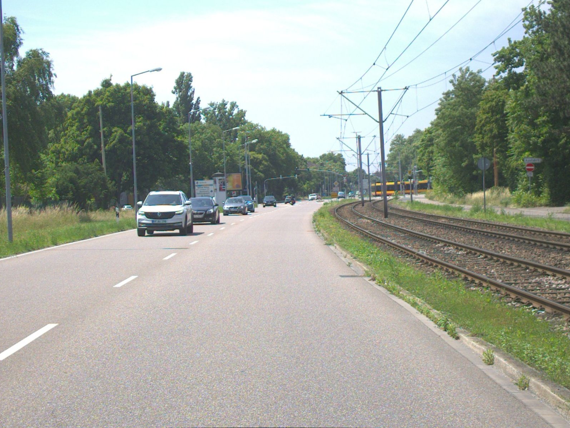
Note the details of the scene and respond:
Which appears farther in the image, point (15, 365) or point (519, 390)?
point (15, 365)

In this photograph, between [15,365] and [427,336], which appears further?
[427,336]

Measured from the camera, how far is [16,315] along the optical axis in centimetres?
1510

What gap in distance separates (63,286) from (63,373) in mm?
9724

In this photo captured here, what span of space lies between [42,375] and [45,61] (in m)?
62.0

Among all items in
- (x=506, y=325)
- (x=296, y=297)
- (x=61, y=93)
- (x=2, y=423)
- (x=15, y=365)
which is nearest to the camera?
(x=2, y=423)

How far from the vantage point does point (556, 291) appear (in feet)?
59.7

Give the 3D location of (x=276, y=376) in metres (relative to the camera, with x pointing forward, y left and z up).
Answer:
(9.98, 0.07, -1.32)

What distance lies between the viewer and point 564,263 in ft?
76.7

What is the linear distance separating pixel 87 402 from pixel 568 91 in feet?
200

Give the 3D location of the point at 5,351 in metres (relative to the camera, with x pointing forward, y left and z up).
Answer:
(11.63, 2.68, -1.30)

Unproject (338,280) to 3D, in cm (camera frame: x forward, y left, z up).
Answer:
(2104, -91, -114)

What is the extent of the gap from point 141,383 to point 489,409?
2.88 meters

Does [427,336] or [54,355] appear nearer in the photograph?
[54,355]

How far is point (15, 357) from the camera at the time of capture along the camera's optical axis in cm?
1122

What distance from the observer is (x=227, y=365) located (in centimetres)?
1068

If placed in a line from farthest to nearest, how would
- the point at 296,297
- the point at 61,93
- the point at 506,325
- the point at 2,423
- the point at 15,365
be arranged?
1. the point at 61,93
2. the point at 296,297
3. the point at 506,325
4. the point at 15,365
5. the point at 2,423

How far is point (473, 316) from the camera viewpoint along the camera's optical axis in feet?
45.9

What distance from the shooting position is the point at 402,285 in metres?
18.6

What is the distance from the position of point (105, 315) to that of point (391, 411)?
7158 millimetres

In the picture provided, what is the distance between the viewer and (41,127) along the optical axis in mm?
69703

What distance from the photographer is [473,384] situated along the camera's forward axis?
380 inches

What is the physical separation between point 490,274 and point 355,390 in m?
12.9
